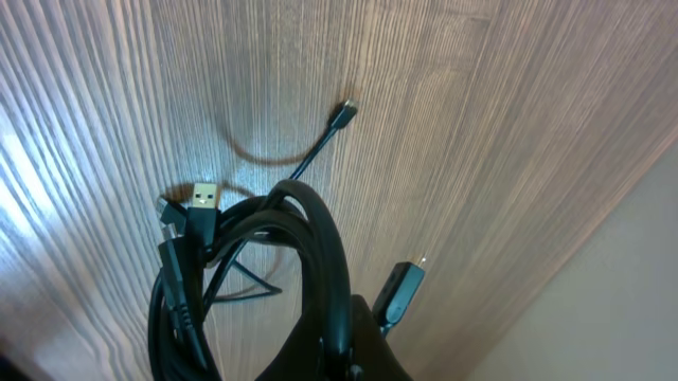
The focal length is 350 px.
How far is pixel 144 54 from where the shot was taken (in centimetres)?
21.1

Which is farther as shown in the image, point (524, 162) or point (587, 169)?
point (587, 169)

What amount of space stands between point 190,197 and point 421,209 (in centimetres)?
22.5

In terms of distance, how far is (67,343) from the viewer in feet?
1.270

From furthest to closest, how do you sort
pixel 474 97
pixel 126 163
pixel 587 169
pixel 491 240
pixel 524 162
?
pixel 491 240, pixel 587 169, pixel 524 162, pixel 474 97, pixel 126 163

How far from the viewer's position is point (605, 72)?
0.969ft

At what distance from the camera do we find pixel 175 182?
277mm

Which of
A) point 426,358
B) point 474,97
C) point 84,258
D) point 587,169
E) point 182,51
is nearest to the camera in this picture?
point 182,51

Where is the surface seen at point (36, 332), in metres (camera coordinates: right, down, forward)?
(-0.324, 0.151, 0.364)

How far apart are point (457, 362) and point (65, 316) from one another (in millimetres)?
665

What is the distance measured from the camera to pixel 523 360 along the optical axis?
23.95 inches

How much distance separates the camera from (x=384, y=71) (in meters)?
0.252

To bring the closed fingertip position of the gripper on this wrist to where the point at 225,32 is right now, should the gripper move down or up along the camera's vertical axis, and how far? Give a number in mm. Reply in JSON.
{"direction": "up", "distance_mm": 133}

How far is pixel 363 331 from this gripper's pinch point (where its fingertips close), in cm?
2.5

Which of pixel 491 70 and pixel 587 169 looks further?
pixel 587 169

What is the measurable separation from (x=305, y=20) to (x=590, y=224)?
457 millimetres

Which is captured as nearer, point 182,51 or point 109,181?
point 182,51

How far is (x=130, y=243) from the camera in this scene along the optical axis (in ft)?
1.017

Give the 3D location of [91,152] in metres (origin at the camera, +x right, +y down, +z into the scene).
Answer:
(-0.179, -0.028, 0.246)

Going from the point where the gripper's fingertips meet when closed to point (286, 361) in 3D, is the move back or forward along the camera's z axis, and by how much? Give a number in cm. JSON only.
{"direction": "back", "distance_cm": 3.6}

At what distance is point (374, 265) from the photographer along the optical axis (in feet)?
1.348

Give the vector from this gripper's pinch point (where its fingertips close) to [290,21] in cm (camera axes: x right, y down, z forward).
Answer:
(-3.0, -14.1, 12.1)

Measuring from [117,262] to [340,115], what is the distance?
252 mm

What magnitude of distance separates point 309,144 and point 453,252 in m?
0.252

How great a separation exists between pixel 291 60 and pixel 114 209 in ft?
0.627

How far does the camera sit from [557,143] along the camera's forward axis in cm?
34.1

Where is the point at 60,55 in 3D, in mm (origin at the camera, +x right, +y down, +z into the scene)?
(-166, -81, 202)
